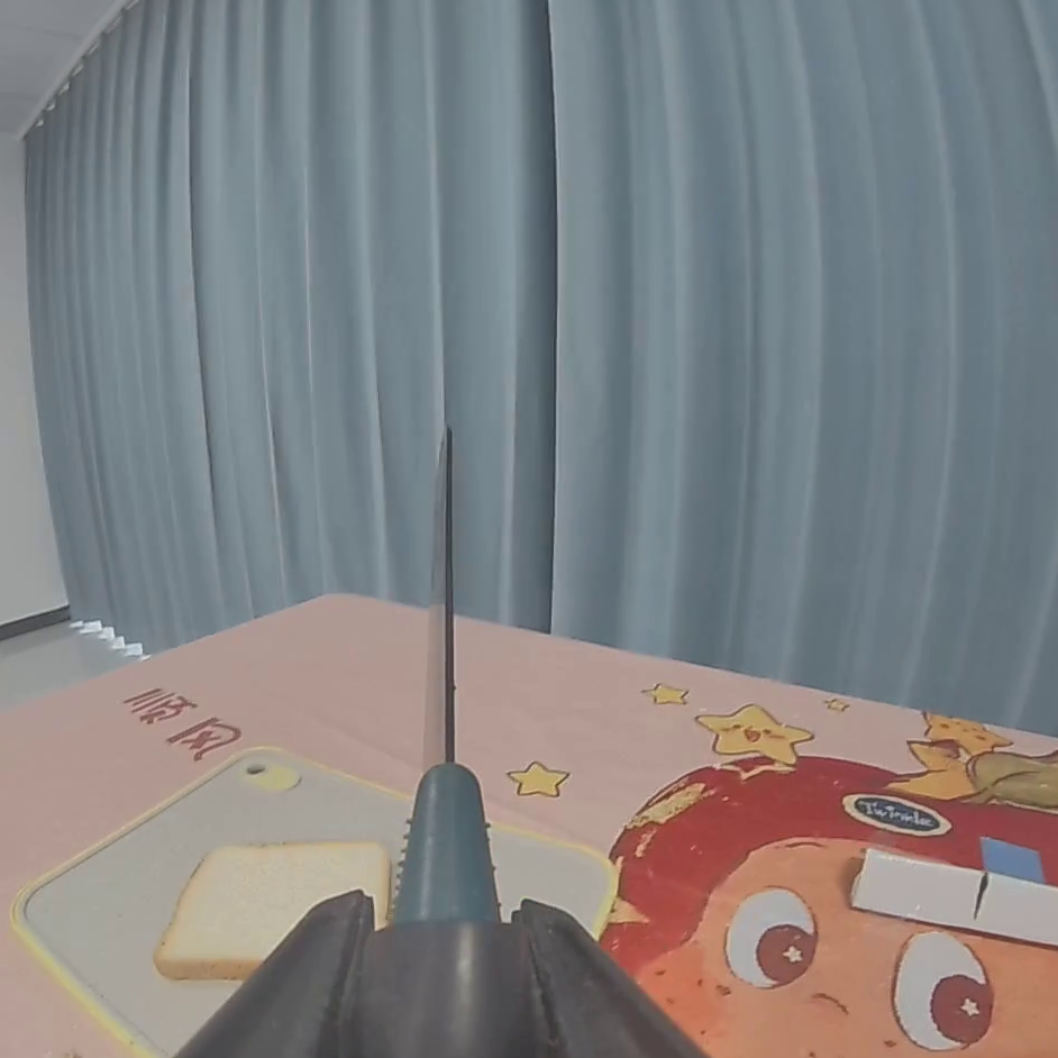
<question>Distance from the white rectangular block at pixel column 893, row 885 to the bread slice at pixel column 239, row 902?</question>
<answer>Around 0.300 metres</answer>
